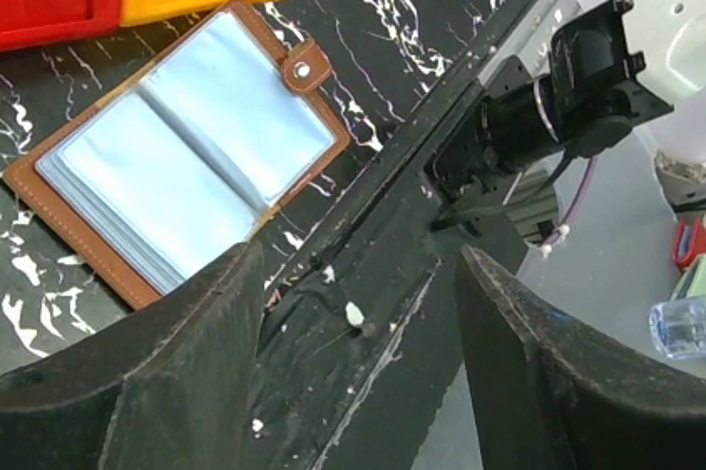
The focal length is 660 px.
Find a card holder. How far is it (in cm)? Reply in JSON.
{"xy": [235, 24], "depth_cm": 34.6}
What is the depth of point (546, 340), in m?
0.089
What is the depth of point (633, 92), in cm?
42.8
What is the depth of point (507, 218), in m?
0.530
